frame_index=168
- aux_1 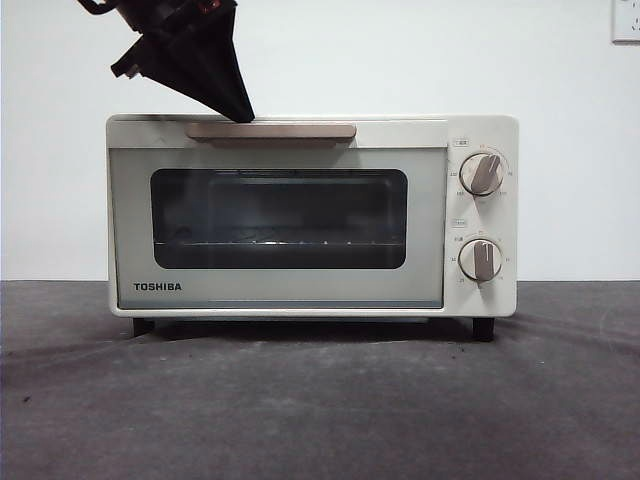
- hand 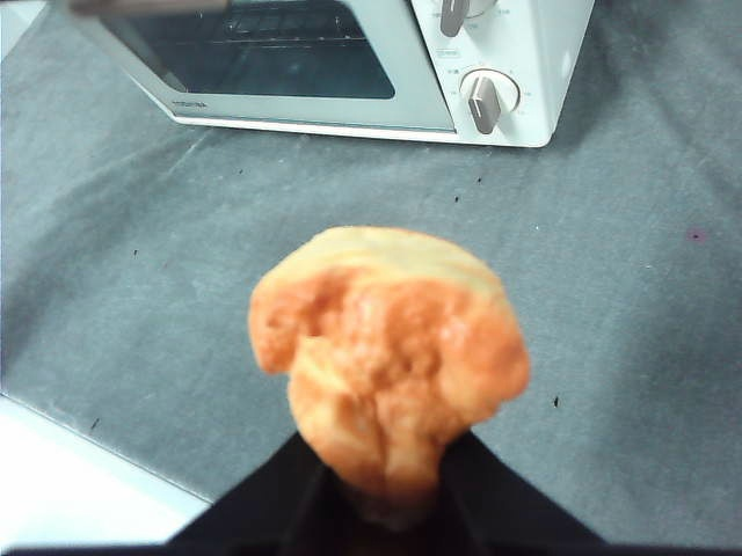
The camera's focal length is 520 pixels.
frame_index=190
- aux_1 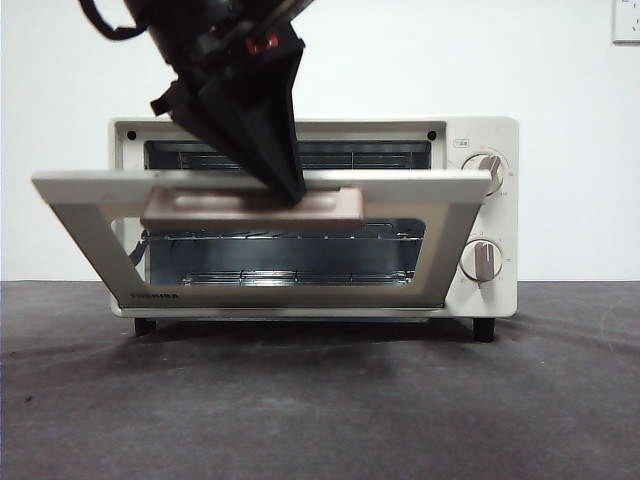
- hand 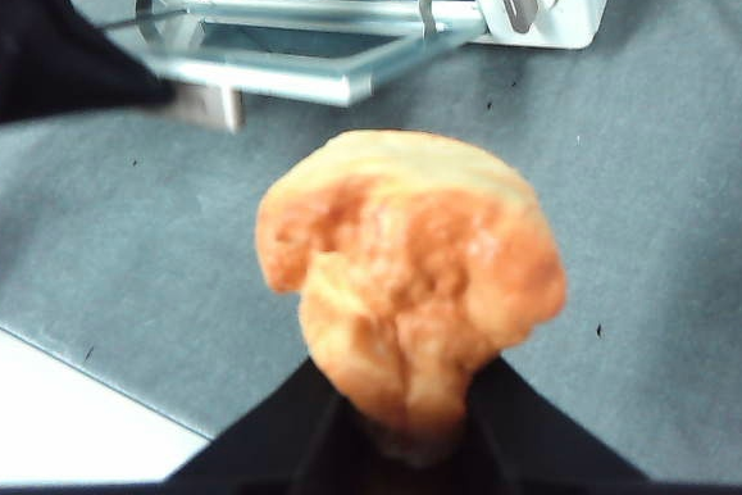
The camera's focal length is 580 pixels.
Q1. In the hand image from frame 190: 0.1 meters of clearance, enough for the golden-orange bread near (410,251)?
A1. Yep.

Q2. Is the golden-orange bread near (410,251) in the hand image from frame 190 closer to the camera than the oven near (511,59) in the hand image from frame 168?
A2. Yep.

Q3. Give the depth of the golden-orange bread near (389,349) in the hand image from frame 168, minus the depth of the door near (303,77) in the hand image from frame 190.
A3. -0.198 meters.

